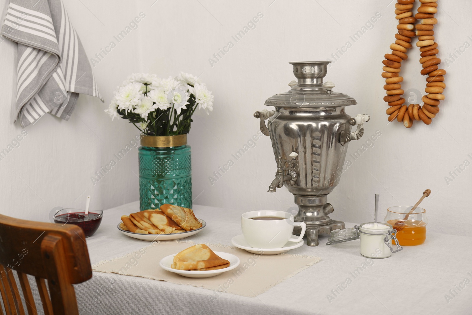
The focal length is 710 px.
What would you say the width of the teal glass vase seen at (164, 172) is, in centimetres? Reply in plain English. The teal glass vase seen at (164, 172) is approximately 13.5 centimetres in width.
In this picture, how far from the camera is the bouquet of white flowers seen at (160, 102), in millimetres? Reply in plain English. The bouquet of white flowers seen at (160, 102) sits 1806 millimetres from the camera.
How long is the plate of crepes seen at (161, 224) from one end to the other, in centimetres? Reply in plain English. The span of the plate of crepes seen at (161, 224) along its longest direction is 20.7 centimetres.
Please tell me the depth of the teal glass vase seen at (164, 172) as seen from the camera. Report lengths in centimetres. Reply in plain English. The range from the camera to the teal glass vase seen at (164, 172) is 186.9 centimetres.
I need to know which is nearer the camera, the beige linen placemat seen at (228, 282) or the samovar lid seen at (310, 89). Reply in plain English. In this photo, of the beige linen placemat seen at (228, 282) and the samovar lid seen at (310, 89), the one closer to the camera is the beige linen placemat.
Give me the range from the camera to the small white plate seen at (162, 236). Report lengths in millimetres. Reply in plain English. From where the picture was taken, the small white plate seen at (162, 236) is about 1653 millimetres away.
